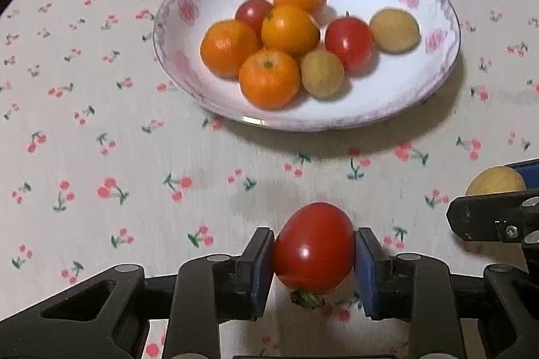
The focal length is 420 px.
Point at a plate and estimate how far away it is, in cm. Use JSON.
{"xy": [392, 85], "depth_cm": 24.3}
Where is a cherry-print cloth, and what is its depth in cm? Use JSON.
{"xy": [35, 111], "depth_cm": 23.3}
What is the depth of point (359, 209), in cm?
20.7
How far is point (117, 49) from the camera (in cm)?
27.2
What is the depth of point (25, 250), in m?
0.18
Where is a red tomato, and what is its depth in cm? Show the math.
Pixel: (314, 253)
Edge pixels: (312, 294), (315, 202)
Size in pixels = sqrt((315 - 312)^2 + (294 - 202)^2) = 92 px
Physical size ≈ 3.3 cm
Depth = focal length * physical size / size in pixels = 420 * 3.3 / 92 = 15.1 cm
